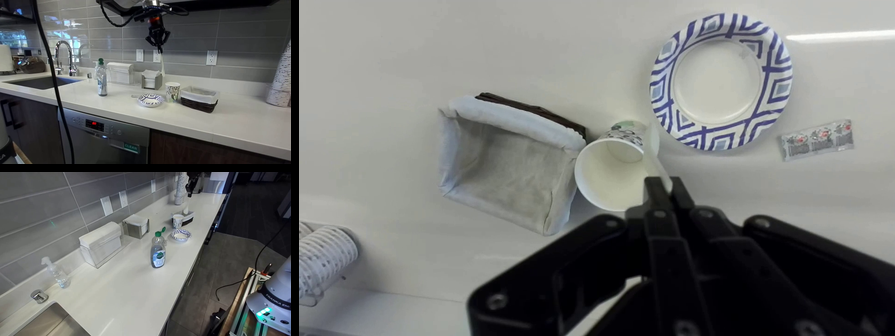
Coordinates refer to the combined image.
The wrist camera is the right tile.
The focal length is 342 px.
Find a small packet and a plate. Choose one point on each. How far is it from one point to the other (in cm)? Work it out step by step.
Small packet: pixel (817, 140), depth ≈ 40.5 cm
Plate: pixel (717, 81), depth ≈ 40.5 cm
Offset across the image ≈ 13.7 cm
Depth offset = 40.5 - 40.5 = 0.0 cm
Straight-line distance = √(offset across the image² + depth offset²) = √(13.7² + 0.0²) = 13.7 cm
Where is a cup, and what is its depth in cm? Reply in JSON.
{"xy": [606, 179], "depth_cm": 40.6}
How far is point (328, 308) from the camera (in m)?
0.78
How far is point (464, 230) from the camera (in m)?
0.61
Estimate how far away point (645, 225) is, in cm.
12.3
